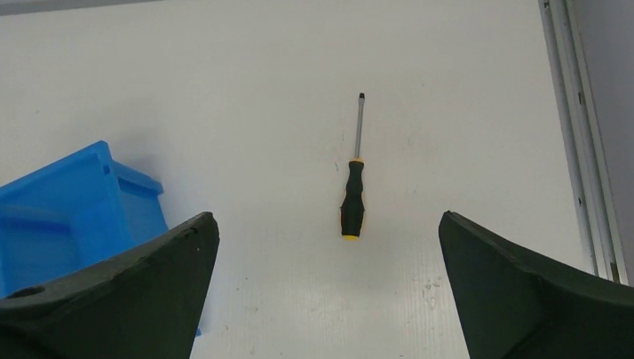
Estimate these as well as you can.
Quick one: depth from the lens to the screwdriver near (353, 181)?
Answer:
About 0.480 m
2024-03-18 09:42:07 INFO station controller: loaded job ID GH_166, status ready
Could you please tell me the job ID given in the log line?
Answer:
GH_166
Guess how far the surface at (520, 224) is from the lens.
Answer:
About 0.460 m
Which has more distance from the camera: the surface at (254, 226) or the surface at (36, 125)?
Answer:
The surface at (36, 125)
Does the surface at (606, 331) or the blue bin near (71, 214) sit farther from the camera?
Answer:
The blue bin near (71, 214)
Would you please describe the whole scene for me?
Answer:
A screwdriver with a black handle and yellow accents lies on a white surface. A blue plastic bin is on the left, partly cut off by the edge of the picture. Two dark gripper fingers reach in from the lower left and lower right, and a metal rail runs along the right side.
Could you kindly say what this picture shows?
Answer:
The picture shows a screwdriver on a white surface beside a blue bin, with two dark gripper fingers in the foreground.
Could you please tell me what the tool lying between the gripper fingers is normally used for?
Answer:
Turning screws
